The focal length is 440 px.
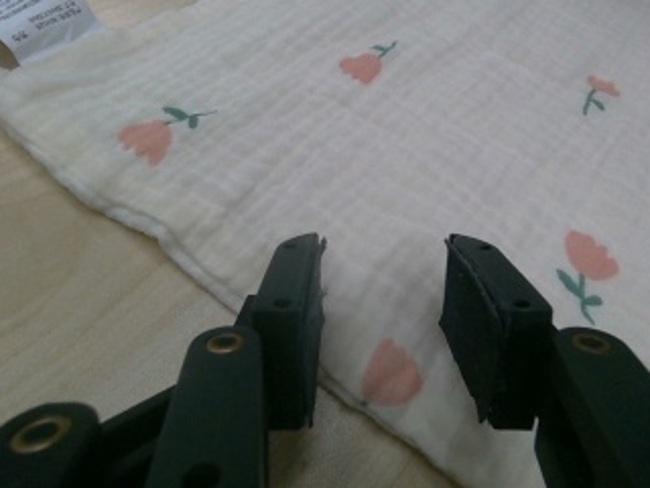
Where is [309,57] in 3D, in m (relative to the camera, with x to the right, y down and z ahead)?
(-0.006, -0.069, 0.164)

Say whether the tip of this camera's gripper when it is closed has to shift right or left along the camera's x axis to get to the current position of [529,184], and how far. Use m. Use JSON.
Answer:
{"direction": "right", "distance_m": 0.055}

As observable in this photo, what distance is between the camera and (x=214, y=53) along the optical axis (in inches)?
6.29

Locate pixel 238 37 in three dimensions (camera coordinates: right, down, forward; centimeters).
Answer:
(-3.2, -7.7, 16.6)

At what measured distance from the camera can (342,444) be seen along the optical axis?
10.1cm

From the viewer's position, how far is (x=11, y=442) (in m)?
0.054

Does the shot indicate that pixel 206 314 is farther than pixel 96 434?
Yes

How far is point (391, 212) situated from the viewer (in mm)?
134

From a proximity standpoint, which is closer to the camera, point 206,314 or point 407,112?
point 206,314

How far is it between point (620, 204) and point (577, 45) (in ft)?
0.285

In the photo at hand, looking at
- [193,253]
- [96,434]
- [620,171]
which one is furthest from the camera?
[620,171]

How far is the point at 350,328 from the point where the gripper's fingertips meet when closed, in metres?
0.016

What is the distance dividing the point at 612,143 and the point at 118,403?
18.1 cm

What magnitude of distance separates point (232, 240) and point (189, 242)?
11 mm

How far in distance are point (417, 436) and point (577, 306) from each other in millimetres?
62

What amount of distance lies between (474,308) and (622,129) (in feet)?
0.448

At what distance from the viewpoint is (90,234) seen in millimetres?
120

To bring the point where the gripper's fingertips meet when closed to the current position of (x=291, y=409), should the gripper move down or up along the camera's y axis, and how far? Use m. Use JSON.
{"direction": "down", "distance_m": 0.021}

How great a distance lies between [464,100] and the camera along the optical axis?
16.3cm

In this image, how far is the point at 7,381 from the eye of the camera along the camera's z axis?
10.0 centimetres

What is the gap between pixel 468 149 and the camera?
0.493 ft

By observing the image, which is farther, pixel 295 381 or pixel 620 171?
pixel 620 171

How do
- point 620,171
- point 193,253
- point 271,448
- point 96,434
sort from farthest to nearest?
point 620,171 > point 193,253 > point 271,448 > point 96,434

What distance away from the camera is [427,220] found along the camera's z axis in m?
0.134

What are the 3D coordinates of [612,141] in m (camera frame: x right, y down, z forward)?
(0.108, -0.039, 0.161)

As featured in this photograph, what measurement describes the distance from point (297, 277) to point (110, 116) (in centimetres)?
9.7

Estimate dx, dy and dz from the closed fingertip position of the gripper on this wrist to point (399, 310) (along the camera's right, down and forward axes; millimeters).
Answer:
(6, 10, 5)
